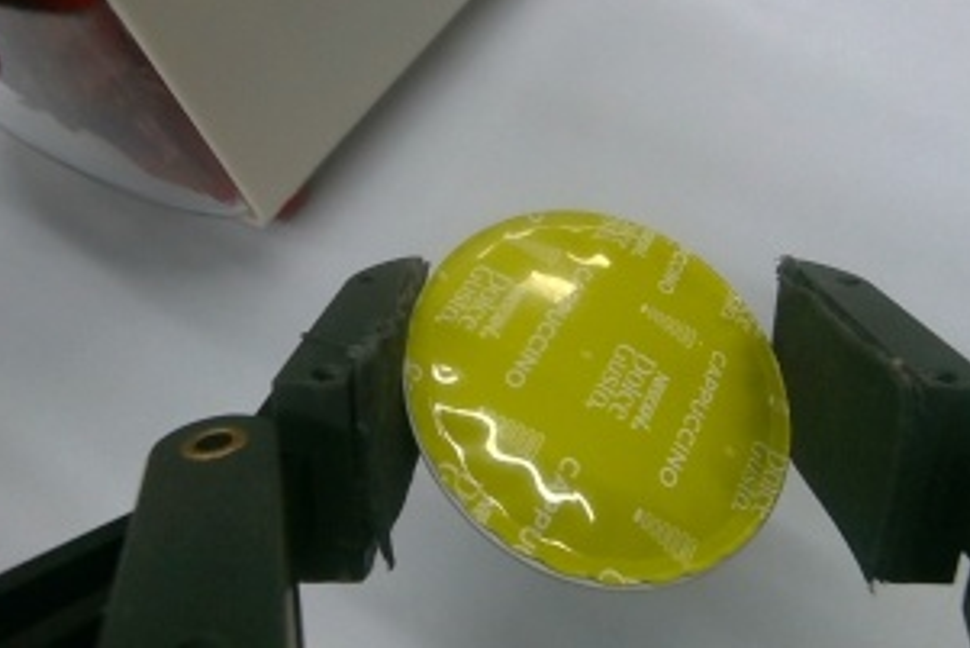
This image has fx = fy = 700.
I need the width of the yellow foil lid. 2 in
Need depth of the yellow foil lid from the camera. 3 in
